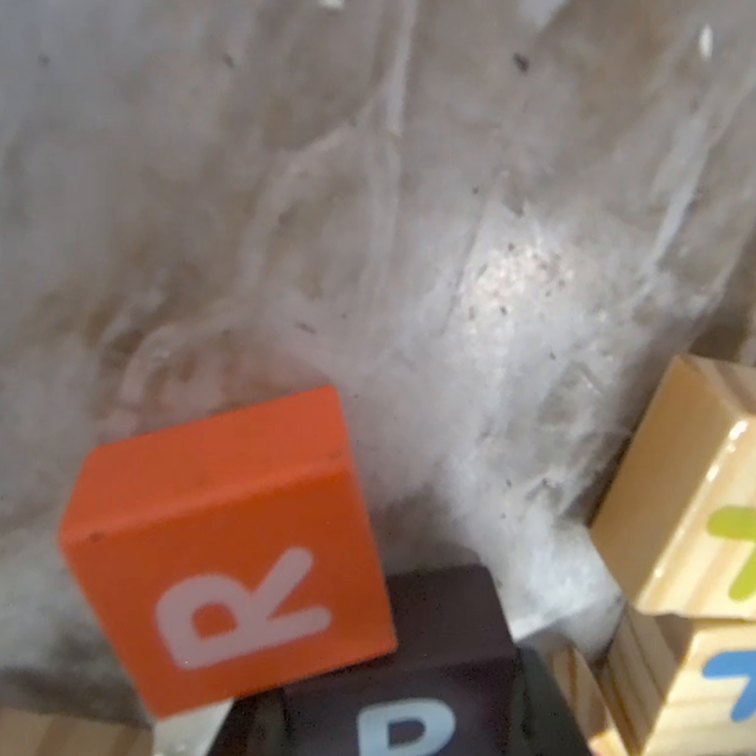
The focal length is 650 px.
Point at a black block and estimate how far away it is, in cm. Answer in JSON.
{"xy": [397, 722], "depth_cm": 8.5}
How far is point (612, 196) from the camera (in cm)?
7.6
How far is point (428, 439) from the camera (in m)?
0.086
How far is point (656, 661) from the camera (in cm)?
9.8
